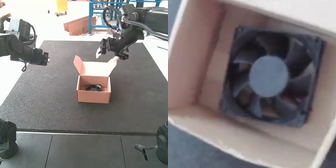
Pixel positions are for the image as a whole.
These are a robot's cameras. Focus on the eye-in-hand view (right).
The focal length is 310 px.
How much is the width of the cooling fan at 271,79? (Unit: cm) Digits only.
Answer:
9.3
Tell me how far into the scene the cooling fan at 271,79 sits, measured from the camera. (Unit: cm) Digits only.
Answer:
31.1
